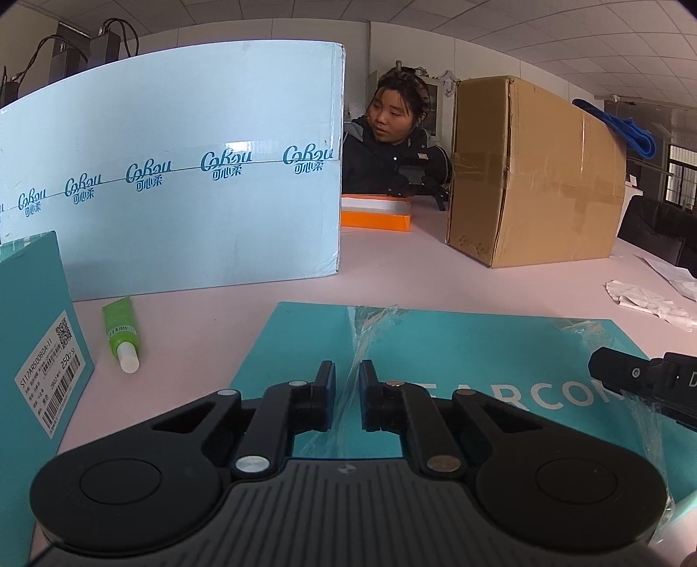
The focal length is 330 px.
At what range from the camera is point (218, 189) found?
0.954 ft

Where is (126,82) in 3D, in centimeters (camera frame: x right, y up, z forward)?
(-21.6, 20.7, 21.4)

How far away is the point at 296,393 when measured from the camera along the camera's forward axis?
3.84 inches

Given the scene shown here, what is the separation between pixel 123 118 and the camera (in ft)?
0.753

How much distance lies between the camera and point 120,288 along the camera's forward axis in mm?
301

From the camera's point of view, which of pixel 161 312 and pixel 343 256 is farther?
pixel 343 256

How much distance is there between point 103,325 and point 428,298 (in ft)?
1.075

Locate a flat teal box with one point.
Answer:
(458, 349)

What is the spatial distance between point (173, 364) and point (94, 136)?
0.245 m

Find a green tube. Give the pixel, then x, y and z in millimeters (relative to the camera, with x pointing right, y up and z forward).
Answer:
(120, 332), at (-179, -31, 212)

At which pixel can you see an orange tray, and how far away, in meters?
[377, 214], 0.568 meters

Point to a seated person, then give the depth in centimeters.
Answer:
(392, 145), 86.3 centimeters

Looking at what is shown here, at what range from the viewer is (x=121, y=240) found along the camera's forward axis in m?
0.279

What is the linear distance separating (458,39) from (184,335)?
4.487 m

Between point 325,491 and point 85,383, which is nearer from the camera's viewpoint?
point 325,491

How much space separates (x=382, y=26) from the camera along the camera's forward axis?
2.826 m

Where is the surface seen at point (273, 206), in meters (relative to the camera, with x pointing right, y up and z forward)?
(-0.073, 0.087, 0.315)

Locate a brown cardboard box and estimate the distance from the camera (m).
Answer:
[532,174], 0.361 m

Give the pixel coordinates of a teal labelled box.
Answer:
(37, 336)

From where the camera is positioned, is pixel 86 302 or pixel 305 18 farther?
pixel 305 18

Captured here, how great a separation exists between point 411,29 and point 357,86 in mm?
1054

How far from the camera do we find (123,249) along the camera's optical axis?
28.4cm

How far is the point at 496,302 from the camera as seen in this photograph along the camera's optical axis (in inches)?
12.74
